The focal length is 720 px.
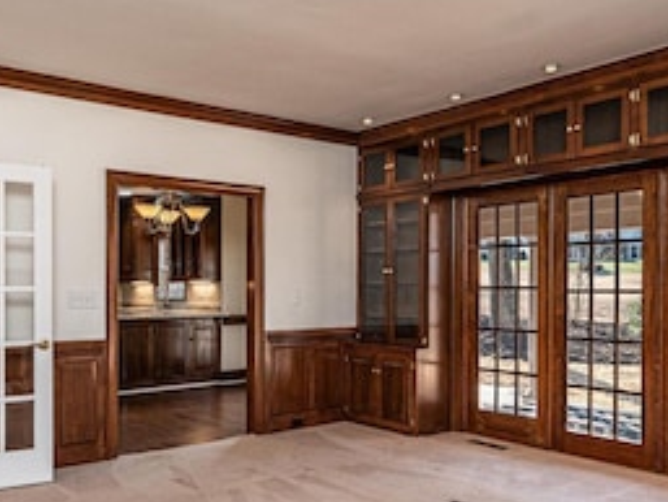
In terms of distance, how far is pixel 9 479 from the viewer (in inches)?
175

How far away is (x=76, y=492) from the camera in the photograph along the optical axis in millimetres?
4383

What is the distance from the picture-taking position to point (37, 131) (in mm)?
5046

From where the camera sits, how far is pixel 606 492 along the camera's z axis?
4577 mm

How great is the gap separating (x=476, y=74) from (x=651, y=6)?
1.37 metres

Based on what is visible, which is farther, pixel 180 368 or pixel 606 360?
pixel 180 368

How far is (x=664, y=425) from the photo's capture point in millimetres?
5028

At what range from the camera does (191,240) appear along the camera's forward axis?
9.88 meters

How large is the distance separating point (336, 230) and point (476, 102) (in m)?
1.79

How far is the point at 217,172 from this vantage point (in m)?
6.08

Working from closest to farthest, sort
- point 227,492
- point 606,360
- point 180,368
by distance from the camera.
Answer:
point 227,492
point 606,360
point 180,368

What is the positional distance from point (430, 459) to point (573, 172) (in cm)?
233

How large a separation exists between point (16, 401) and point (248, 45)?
9.11ft

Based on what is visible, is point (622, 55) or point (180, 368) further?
point (180, 368)

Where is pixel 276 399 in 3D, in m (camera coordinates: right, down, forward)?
(-0.53, 1.34, 6.37)

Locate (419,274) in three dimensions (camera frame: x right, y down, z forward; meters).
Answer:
(0.73, 0.22, 6.43)

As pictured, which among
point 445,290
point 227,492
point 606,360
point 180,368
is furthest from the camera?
point 180,368

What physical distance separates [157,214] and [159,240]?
66 cm

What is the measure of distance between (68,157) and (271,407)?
274cm

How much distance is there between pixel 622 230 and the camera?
17.6 ft

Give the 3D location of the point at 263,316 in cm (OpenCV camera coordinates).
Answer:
(-64, 59, 630)

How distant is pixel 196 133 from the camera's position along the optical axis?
597cm

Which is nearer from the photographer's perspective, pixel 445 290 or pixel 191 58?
pixel 191 58
